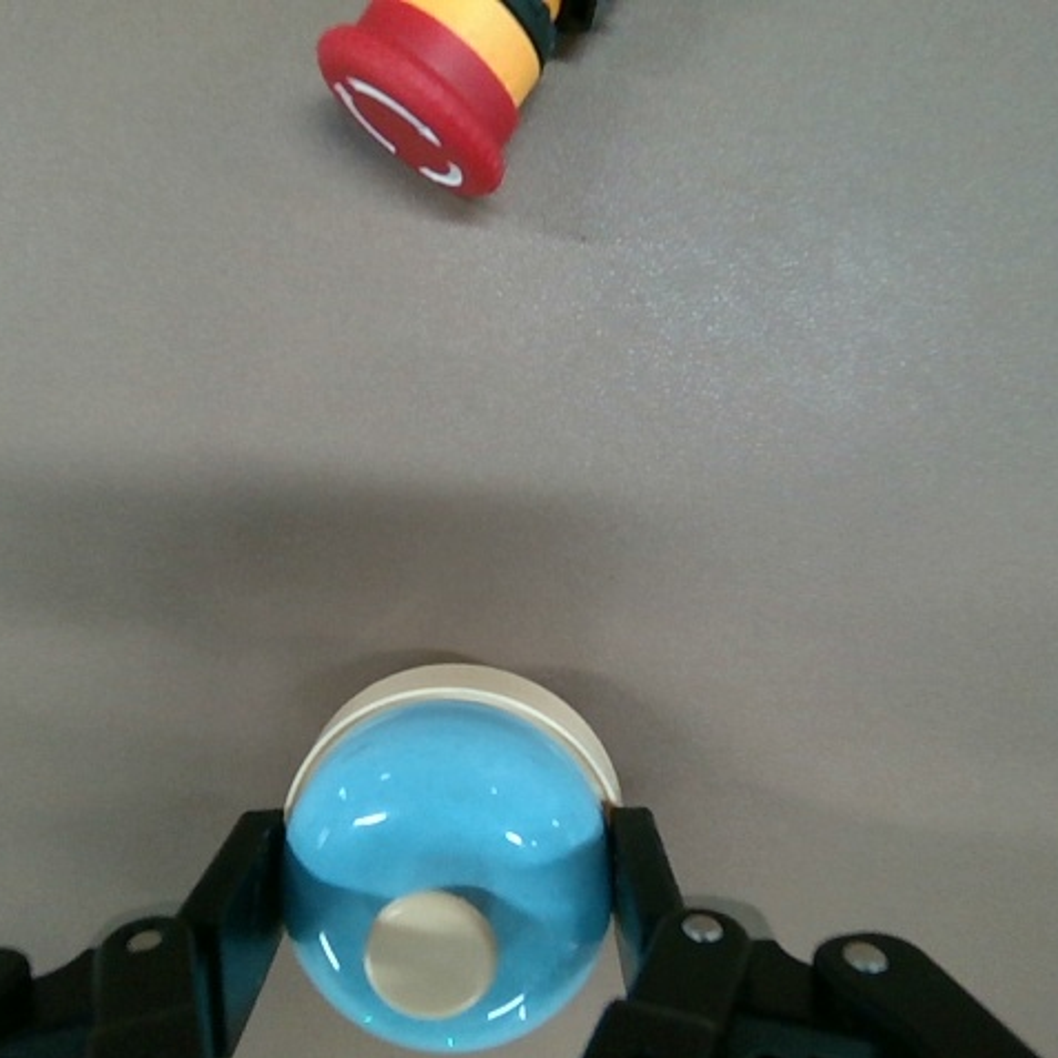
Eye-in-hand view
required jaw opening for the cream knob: 19 millimetres
